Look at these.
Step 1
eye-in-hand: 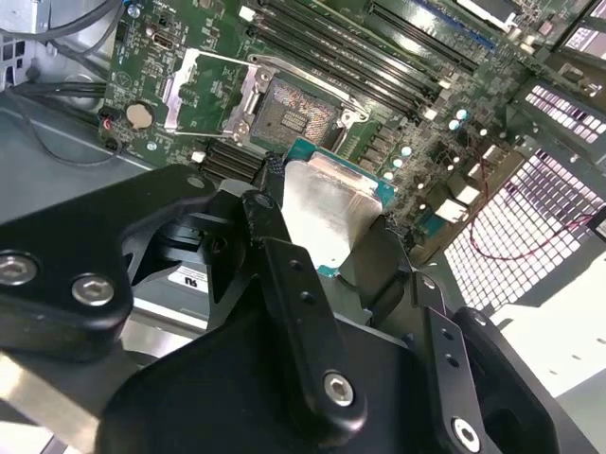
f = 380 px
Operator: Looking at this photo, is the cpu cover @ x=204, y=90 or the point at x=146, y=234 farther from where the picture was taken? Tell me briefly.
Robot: The cpu cover @ x=204, y=90, I'd say.
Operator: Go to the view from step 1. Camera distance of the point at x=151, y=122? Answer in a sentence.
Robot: That's 30.0 centimeters.
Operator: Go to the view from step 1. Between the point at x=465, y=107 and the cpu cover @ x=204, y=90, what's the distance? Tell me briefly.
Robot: Looks like 20.3 centimeters.
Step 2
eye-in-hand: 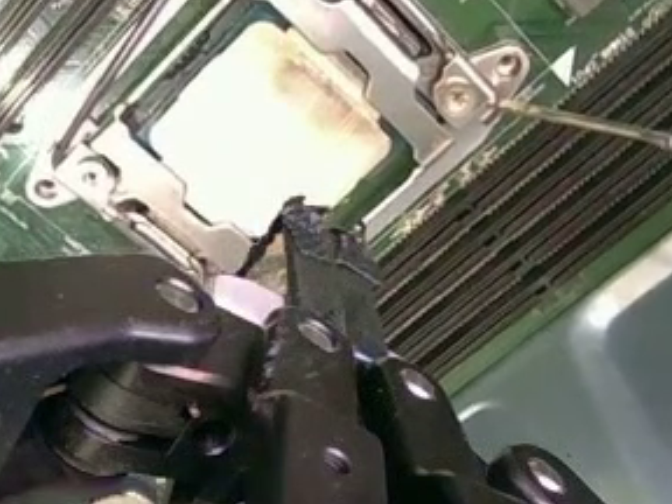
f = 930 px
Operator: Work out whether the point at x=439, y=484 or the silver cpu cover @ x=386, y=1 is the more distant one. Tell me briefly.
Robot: The silver cpu cover @ x=386, y=1.
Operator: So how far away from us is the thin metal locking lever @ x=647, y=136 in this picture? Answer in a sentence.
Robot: Its depth is about 22.0 centimeters.
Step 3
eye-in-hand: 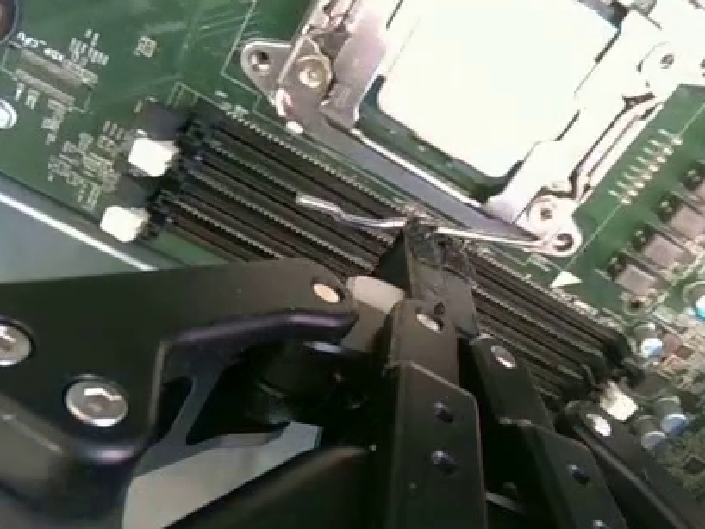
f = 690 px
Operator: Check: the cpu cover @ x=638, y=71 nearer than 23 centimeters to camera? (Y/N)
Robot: Y.
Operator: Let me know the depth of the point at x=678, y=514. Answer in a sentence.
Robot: The camera is 9.7 centimeters from the point at x=678, y=514.
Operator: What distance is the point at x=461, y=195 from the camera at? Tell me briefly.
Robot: 18.2 centimeters from the camera.
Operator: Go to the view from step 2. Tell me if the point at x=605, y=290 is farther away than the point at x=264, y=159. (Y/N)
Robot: Y.
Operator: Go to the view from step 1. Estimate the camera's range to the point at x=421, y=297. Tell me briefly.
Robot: Roughly 10.9 centimeters.
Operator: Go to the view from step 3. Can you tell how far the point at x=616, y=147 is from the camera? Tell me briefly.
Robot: Around 17.2 centimeters.
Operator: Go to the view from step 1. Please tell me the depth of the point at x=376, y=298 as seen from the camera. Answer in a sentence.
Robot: That's 12.7 centimeters.
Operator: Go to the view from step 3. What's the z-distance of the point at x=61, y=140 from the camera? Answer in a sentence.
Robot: The point at x=61, y=140 sits about 18.3 centimeters away.
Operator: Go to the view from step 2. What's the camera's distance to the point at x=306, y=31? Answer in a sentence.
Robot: It's about 19.7 centimeters away.
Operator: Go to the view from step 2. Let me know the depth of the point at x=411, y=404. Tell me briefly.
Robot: 12.1 centimeters.
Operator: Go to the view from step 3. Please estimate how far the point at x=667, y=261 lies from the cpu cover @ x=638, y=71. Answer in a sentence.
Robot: They're about 5.2 centimeters apart.
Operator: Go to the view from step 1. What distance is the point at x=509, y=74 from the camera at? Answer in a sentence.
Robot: The depth is 27.7 centimeters.
